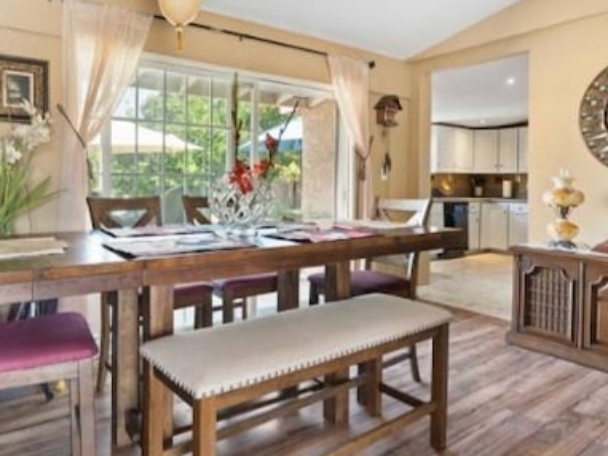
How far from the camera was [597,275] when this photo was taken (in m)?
3.10

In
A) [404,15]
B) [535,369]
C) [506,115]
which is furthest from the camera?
[506,115]

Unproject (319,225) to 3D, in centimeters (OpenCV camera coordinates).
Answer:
(8, -2, 244)

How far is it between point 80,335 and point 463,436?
5.60 feet

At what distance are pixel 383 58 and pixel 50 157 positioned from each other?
10.6 feet

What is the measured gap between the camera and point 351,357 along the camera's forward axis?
176cm

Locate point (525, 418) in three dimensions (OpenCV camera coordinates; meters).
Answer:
(1.07, 0.91, 2.43)

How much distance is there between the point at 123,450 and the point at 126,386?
274 millimetres

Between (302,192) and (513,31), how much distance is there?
2.28 meters

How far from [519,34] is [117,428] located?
4047mm

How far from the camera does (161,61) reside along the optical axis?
3.22 m

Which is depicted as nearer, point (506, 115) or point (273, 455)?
point (273, 455)

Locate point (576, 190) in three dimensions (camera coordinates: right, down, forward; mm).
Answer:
(1855, -270, 3307)

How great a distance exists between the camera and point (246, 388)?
4.86ft

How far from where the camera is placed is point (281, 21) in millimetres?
3700

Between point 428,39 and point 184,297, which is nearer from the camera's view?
point 184,297

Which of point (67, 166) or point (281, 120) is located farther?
point (281, 120)

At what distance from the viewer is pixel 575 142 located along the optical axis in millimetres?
3673

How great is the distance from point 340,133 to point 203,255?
3240 millimetres

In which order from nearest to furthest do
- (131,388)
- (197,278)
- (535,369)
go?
(197,278) → (131,388) → (535,369)

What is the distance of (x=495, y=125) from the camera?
8065 mm

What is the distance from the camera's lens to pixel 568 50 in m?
3.63

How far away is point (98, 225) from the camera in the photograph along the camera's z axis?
248 cm
